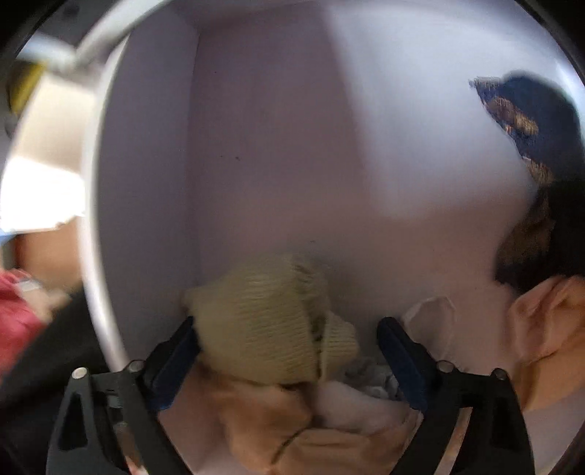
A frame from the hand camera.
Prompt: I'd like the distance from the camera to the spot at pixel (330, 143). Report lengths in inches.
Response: 4.4

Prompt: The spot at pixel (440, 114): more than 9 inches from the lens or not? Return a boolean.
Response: false

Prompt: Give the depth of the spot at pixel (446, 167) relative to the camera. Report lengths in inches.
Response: 3.8

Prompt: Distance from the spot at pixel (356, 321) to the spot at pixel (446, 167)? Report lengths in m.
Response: 0.101

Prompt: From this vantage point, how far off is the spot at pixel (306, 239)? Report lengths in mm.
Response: 122

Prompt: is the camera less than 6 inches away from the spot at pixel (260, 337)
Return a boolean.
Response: true

